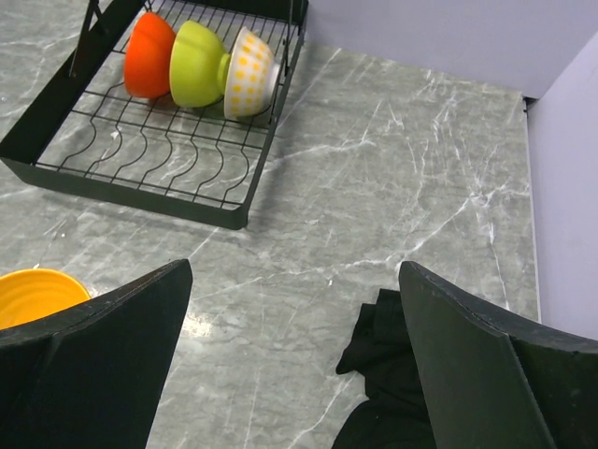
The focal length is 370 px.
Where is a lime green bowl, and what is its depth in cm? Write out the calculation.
Position in the image: (200, 60)
Edge pixels: (192, 107), (206, 27)
Apparent size = √((206 − 192)² + (107 − 27)²) = 81 px
True size ≈ 10.2 cm
Depth = focal length × true size / apparent size = 370 × 10.2 / 81 = 46.6 cm
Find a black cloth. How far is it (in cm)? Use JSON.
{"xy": [389, 421], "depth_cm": 37.0}
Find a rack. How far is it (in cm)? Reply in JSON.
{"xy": [88, 140], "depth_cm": 50.6}
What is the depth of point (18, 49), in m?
0.575
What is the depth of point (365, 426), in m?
0.369
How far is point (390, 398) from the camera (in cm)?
37.5
